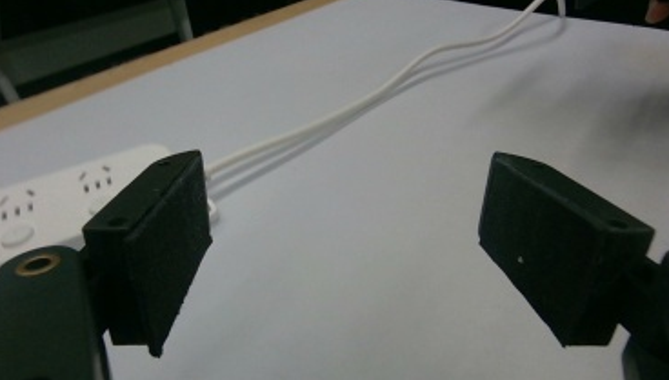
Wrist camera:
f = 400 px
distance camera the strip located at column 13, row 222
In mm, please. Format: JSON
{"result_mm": 201}
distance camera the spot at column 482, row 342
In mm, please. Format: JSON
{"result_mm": 183}
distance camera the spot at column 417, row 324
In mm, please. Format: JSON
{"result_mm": 191}
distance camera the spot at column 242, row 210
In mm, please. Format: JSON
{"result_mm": 255}
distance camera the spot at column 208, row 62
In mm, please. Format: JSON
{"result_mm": 445}
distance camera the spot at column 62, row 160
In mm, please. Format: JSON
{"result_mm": 298}
